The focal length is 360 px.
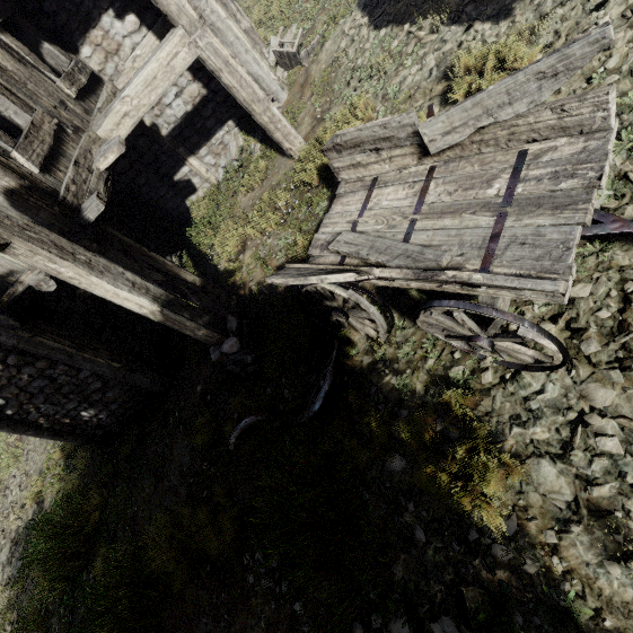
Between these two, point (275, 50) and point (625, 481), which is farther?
point (275, 50)

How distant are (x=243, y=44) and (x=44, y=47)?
3.60m

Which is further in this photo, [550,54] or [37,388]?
[37,388]

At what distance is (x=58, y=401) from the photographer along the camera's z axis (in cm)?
709

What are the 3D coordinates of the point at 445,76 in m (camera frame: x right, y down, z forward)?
(1.89, -3.54, 5.24)

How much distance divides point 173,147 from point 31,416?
6581 mm

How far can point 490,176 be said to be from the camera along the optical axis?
3385 millimetres

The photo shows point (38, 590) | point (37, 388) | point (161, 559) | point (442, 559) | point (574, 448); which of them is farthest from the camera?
point (38, 590)

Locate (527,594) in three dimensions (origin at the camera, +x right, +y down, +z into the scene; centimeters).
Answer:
(167, 219, 291)

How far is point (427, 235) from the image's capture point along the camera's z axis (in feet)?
11.9

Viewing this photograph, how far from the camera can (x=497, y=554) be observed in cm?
311

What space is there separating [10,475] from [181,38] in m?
14.2

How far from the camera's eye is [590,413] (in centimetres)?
300

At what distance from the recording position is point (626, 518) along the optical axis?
106 inches

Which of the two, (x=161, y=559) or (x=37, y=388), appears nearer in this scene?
(x=161, y=559)

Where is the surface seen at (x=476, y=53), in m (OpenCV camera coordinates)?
(2.11, -3.47, 4.69)

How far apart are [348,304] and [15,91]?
5667mm

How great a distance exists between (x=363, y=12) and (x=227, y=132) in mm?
3852

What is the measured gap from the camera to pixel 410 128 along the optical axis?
12.0ft

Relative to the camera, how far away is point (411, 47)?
5891 millimetres

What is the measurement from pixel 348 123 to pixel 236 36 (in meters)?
3.32

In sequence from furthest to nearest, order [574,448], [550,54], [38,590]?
1. [38,590]
2. [574,448]
3. [550,54]

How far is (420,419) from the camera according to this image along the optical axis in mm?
3695
